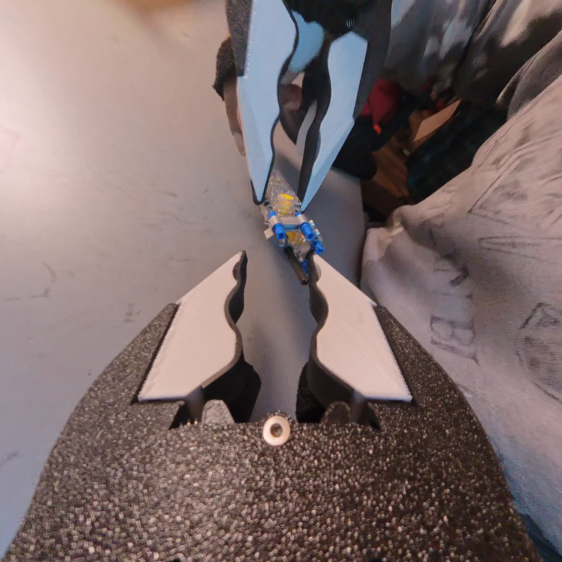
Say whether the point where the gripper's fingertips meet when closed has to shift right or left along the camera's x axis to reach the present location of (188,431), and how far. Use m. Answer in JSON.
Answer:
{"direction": "left", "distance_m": 0.020}

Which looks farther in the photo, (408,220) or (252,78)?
(408,220)

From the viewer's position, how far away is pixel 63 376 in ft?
0.37

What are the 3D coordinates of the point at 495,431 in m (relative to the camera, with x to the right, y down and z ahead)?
(0.125, 0.088, 0.138)

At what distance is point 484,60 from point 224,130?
12.37 inches

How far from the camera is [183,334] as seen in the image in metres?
0.08

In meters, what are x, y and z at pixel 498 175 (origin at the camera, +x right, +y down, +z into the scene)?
(0.170, -0.082, 0.184)

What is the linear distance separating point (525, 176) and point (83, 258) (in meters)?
0.30

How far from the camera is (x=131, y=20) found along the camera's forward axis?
0.781 feet

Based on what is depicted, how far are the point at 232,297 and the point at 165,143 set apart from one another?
0.580 ft

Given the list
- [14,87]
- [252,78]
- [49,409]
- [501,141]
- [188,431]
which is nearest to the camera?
[188,431]

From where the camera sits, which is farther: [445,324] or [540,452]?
[445,324]

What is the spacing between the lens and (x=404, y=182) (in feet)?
8.14

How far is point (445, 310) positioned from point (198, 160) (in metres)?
0.24

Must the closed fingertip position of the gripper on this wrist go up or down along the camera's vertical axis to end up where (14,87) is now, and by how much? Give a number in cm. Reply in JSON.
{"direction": "up", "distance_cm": 11.0}

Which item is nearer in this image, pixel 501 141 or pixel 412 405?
pixel 412 405

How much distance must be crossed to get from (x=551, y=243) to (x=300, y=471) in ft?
0.66

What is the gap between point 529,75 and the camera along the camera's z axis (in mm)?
207

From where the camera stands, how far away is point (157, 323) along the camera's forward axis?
0.278 feet

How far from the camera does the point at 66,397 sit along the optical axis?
109 mm

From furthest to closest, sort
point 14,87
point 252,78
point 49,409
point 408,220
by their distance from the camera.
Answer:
point 408,220
point 14,87
point 252,78
point 49,409

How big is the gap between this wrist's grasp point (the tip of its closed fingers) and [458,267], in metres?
0.15

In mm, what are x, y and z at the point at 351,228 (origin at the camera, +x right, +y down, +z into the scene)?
(90, -68, 302)

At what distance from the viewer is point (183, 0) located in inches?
12.08

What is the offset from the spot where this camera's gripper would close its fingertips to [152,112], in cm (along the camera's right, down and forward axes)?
(-11.2, -13.3, 5.3)

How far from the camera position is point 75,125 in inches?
6.45

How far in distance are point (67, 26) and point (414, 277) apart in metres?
0.36
